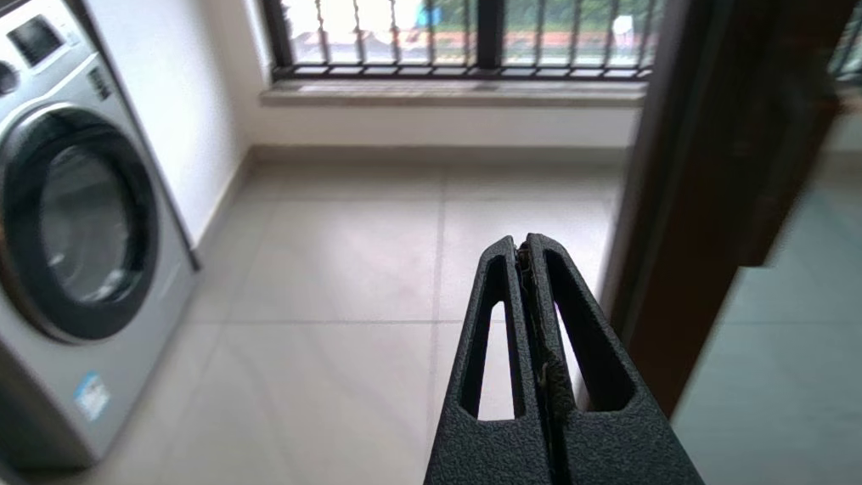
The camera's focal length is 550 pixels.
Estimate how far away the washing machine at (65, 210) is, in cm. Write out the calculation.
Actual span: about 100.6 cm
Endpoints: (65, 5), (65, 467)
Span in the image = 467 - 5 = 462 px
Distance = focal length * actual span / span in the image = 550 * 100.6 / 462 = 119.8 cm
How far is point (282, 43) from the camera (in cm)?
203.6
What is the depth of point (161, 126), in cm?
155.9
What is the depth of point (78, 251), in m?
1.178
